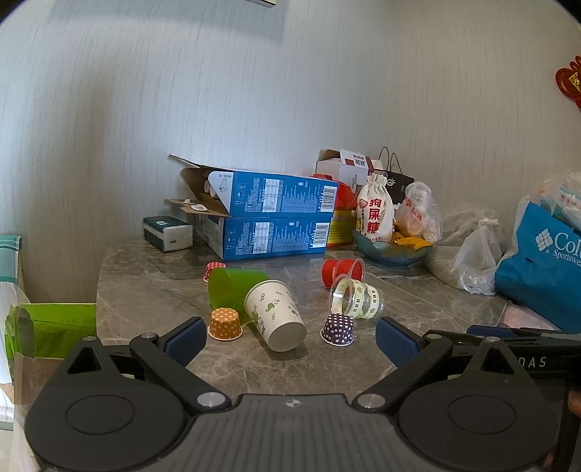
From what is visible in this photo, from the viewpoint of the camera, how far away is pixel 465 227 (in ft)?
2.33

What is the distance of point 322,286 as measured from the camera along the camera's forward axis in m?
0.56

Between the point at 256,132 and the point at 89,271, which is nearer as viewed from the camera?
the point at 89,271

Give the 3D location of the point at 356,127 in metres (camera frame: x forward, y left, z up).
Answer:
(1.062, -0.287, 0.566)

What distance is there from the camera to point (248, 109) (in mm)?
776

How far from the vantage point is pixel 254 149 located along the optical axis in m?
0.84

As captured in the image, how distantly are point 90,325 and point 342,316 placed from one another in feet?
1.43

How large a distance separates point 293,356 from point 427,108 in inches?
46.07

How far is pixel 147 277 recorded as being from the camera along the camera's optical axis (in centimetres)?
48.7

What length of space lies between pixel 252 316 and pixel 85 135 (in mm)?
659

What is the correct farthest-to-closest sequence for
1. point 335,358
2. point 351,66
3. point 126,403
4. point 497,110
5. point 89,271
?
point 351,66 > point 497,110 > point 89,271 > point 335,358 > point 126,403

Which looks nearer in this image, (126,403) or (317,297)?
(126,403)

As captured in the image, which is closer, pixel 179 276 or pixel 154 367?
pixel 154 367

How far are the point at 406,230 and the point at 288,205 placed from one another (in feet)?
1.14

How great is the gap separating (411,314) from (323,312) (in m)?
0.18

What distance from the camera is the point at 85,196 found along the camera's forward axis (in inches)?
22.50

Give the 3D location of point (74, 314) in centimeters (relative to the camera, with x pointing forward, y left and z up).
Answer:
(36.6, 38.8, -10.4)

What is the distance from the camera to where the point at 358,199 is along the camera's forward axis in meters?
0.74

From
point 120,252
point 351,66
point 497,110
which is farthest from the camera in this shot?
point 351,66

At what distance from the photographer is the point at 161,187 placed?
2.309 ft

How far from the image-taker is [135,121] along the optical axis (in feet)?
1.93

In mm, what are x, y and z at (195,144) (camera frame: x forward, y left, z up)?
(722, 280, 333)

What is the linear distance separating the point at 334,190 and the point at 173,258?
0.46 meters
